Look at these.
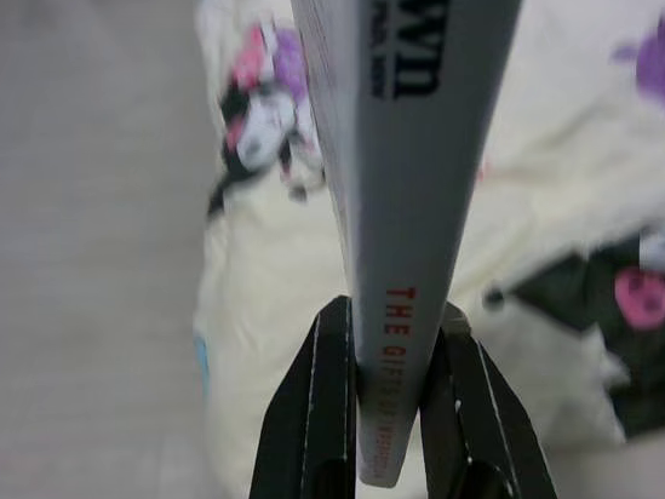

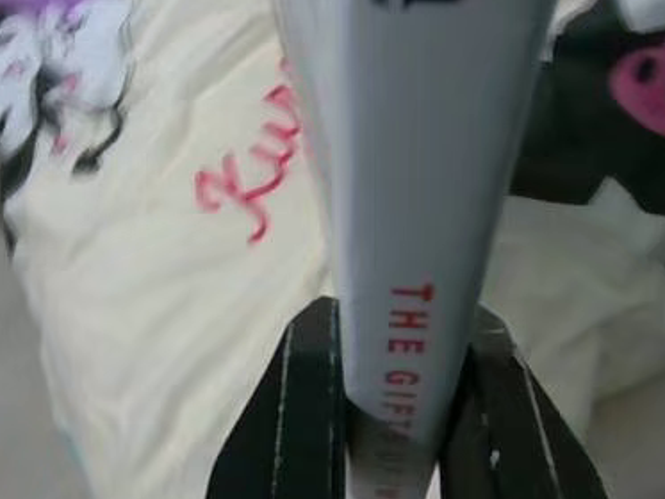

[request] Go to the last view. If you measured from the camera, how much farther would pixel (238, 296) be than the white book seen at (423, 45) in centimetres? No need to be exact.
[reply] 29
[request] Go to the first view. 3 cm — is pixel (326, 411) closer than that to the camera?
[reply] no
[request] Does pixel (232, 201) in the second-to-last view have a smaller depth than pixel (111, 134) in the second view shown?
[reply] no
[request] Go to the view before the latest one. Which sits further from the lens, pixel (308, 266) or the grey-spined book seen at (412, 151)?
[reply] pixel (308, 266)
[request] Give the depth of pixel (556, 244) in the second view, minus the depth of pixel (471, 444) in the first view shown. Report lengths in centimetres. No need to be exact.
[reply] 23
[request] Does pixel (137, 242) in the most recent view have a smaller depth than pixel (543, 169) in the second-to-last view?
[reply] yes
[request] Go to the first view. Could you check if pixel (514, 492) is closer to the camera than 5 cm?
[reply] no
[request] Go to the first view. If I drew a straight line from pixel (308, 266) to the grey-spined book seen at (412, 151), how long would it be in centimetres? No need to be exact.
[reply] 37
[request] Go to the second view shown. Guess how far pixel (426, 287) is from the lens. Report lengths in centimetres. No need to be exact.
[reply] 6
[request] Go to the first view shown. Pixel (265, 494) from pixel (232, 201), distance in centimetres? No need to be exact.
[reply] 44
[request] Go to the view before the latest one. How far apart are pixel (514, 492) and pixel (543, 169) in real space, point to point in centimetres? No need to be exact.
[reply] 40
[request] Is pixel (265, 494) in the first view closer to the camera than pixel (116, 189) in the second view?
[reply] yes
